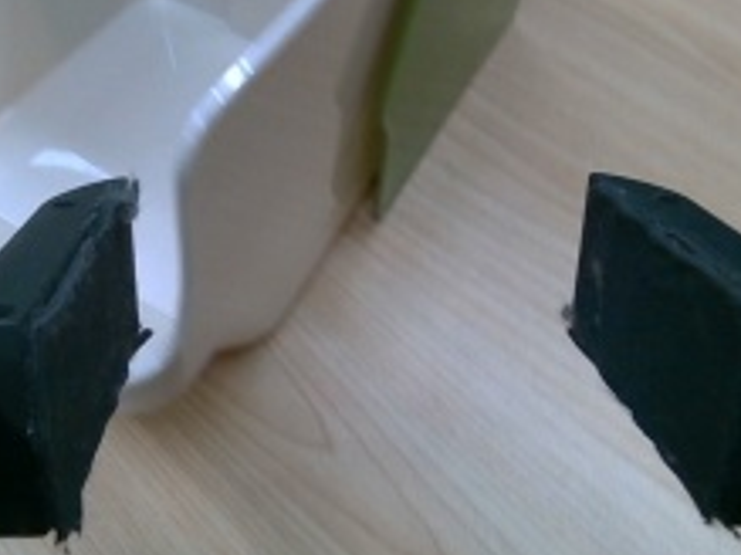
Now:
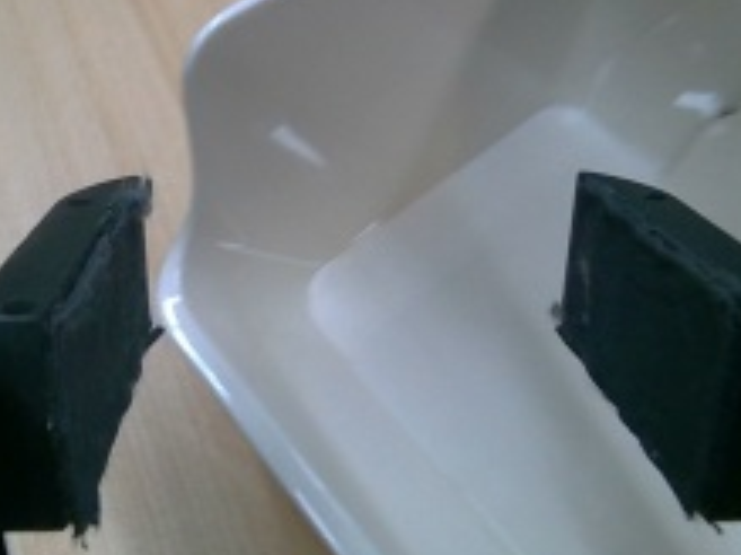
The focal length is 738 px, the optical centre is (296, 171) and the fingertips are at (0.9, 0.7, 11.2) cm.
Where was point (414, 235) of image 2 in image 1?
[39, 114]
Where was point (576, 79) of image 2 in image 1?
out of view
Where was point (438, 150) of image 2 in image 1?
[30, 43]
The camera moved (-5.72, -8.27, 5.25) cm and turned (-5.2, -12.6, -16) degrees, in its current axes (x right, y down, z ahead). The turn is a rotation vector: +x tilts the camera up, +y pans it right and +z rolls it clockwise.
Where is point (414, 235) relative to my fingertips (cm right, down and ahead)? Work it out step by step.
Same point in image 1: (39, 114)
Lens distortion: small
Without the rotation = (39, 114) rotated by (5.2, 12.6, 16) degrees = (240, 6)
Parallax in y = 6 − 235 = -229 px
Pixels from centre = 6 − 171 = -165 px
Depth = (focal length × move down − pixels from centre × move ahead) ÷ parallax = (738 × (-8.27) − (-165) × 5.25) ÷ (-229) = (-6103.26 − (-866.25)) ÷ (-229) = -5237.01 ÷ (-229) = 22.9 cm
Right of the camera = (x − centre x) × depth ÷ focal length = (414 − 296) × 22.9 ÷ 738 = 3.7 cm
Down from the camera = (y − centre y) × depth ÷ focal length = (235 − 171) × 22.9 ÷ 738 = 2.0 cm
Offset = (right, down, depth) − fingertips = (3.7, 2.0, 22.9) − (0.9, 0.7, 11.2) = (2.8, 1.3, 11.7) cm
Between the fingers? no
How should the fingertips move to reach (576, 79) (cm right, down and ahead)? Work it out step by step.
Same point in image 1: out of view, so can't triangulate
Estimated depth ≈ 23.7 cm
Right of the camera = (x − centre x) × depth ÷ focal length = (576 − 296) × 23.7 ÷ 738 = 9.0 cm
Down from the camera = (y − centre y) × depth ÷ focal length = (79 − 171) × 23.7 ÷ 738 = -3.0 cm
Offset = (right, down, depth) − fingertips = (9.0, -3.0, 23.7) − (0.9, 0.7, 11.2) = (8.1, -3.7, 12.5) cm
Between the fingers? no
